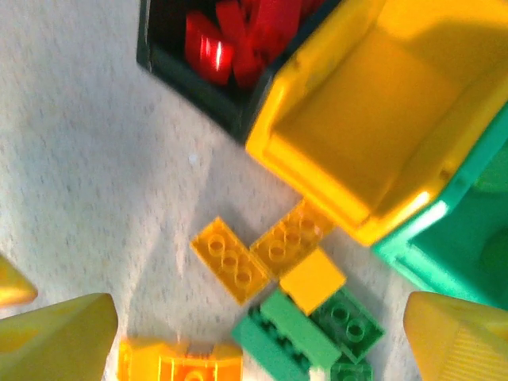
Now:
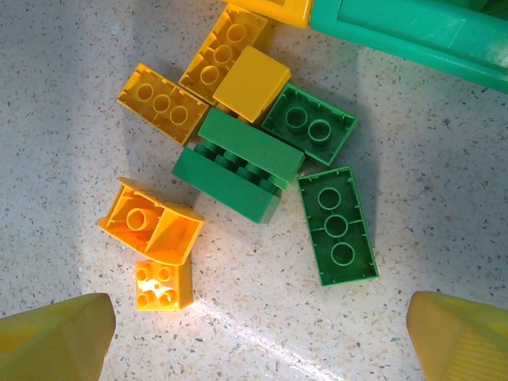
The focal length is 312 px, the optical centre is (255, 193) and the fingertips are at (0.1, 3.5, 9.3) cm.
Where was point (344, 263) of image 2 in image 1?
out of view
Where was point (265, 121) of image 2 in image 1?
[315, 311]
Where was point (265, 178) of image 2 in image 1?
[304, 359]
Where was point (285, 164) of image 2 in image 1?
[324, 356]
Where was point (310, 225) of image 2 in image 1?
out of view
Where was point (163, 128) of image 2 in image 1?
[226, 284]
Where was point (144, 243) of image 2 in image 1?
out of view
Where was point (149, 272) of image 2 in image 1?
out of view
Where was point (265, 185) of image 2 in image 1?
[304, 365]
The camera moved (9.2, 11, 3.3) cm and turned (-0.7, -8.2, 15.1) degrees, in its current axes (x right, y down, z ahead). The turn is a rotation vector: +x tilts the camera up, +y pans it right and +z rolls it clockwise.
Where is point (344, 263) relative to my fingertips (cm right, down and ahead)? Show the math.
Same point in image 1: out of view, so can't triangulate
Estimated depth ≈ 17.2 cm
Right of the camera = (x − centre x) × depth / focal length = (344 − 255) × 17.2 / 312 = 4.9 cm
Down from the camera = (y − centre y) × depth / focal length = (263 − 193) × 17.2 / 312 = 3.9 cm
From the fingertips = (right, down, depth) − fingertips = (4.9, 3.9, 17.2) − (0.1, 3.5, 9.3) = (4.8, 0.4, 7.9) cm
Is that point where the fingertips would close? no
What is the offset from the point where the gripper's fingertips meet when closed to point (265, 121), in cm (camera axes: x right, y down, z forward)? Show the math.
Same point in image 1: (315, 311)
Lens distortion: small
With the camera's turn undone = (315, 311) rotated by (0.7, 8.2, -15.1) degrees = (392, 286)
Disparity in y = 286 − 121 = 165 px
Pixels from centre = 286 − 193 = 93 px
Depth = (focal length × move down − pixels from centre × move ahead) / disparity = (312 × 11 − 93 × 3.3) / 165 = (3432 − 306.9) / 165 = 3125.1 / 165 = 18.9 cm
Right of the camera = (x − centre x) × depth / focal length = (265 − 255) × 18.9 / 312 = 0.6 cm
Down from the camera = (y − centre y) × depth / focal length = (121 − 193) × 18.9 / 312 = -4.4 cm
From the fingertips = (right, down, depth) − fingertips = (0.6, -4.4, 18.9) − (0.1, 3.5, 9.3) = (0.5, -7.9, 9.6) cm
Is that point where the fingertips would close? no
